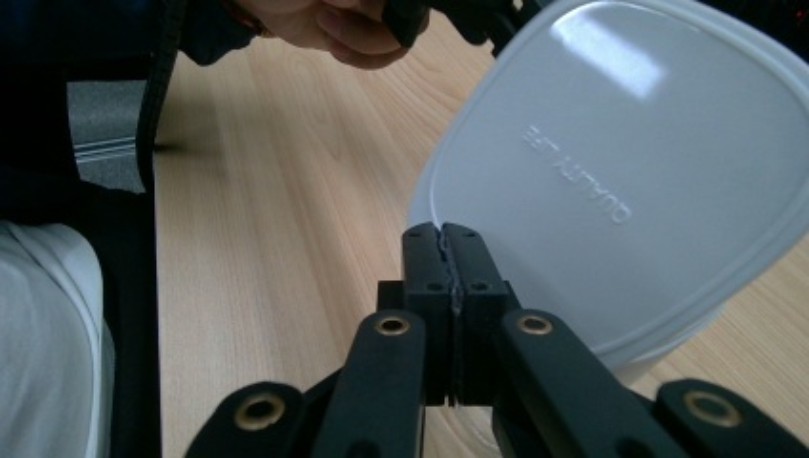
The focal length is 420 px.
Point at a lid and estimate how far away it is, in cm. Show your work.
Pixel: (619, 163)
Opposite edges: (496, 64), (771, 261)
Apparent size = sqrt((771 - 496)**2 + (261 - 64)**2) = 338 px
Real size ~ 8.1 cm
Depth = focal length * real size / apparent size = 420 * 8.1 / 338 = 10.1 cm
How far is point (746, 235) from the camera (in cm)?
9.8
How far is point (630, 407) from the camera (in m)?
0.05
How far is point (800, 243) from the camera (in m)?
0.29
